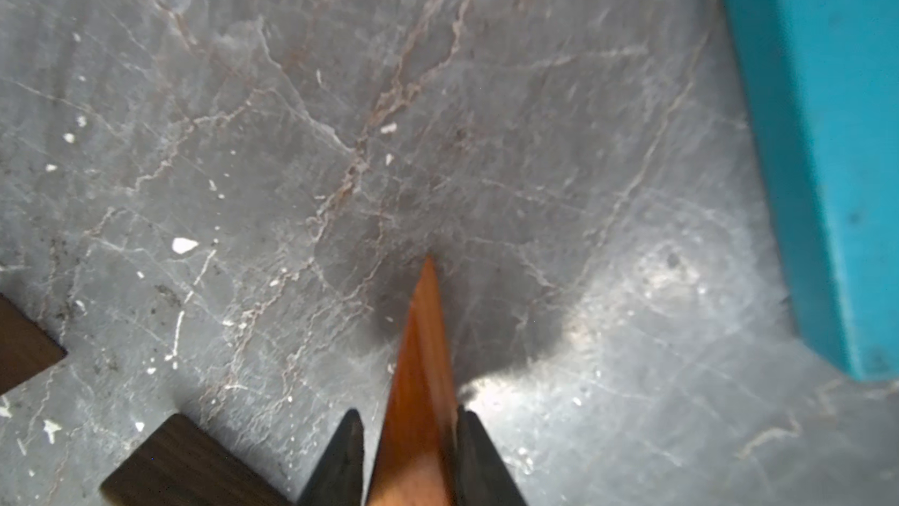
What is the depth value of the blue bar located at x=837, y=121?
~6.6 cm
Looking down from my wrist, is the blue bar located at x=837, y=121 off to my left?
no
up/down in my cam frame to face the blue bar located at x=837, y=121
up
